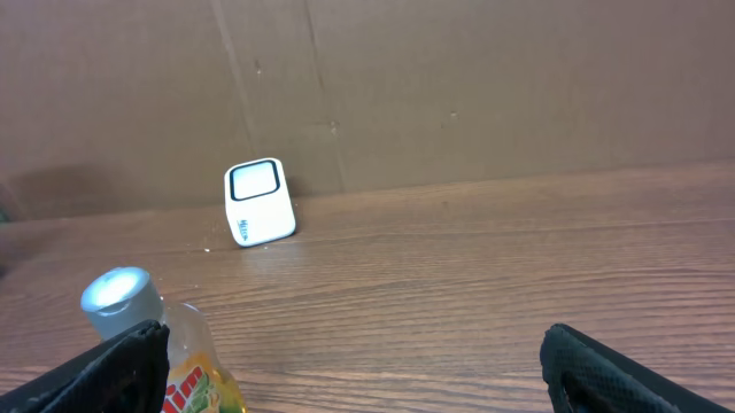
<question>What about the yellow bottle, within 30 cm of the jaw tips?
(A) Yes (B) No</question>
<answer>A</answer>
